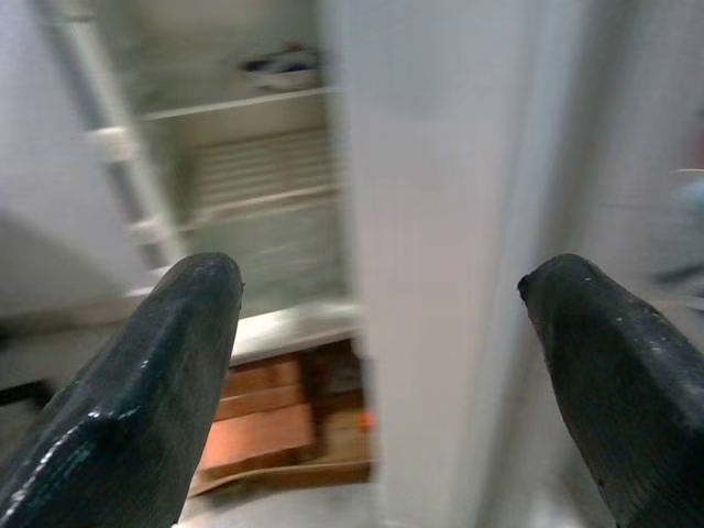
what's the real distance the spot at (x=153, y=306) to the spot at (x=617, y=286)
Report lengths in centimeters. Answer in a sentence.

The segment joining the spot at (x=153, y=306) and the spot at (x=617, y=286) has a length of 8.2 cm.

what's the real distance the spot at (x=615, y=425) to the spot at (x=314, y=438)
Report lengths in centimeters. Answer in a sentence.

The segment joining the spot at (x=615, y=425) and the spot at (x=314, y=438) has a length of 88.2 cm.

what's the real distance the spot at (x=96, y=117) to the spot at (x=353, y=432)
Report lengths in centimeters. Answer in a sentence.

The segment joining the spot at (x=96, y=117) and the spot at (x=353, y=432) has a length of 71.5 cm.

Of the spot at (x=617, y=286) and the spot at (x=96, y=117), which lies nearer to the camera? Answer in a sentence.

Between the spot at (x=617, y=286) and the spot at (x=96, y=117), the one closer to the camera is the spot at (x=617, y=286).

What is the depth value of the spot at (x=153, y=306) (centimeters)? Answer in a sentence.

Measured from the camera, the spot at (x=153, y=306) is 7.4 cm away.

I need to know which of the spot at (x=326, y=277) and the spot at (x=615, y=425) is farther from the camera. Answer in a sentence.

Between the spot at (x=326, y=277) and the spot at (x=615, y=425), the one lying at greater depth is the spot at (x=326, y=277).

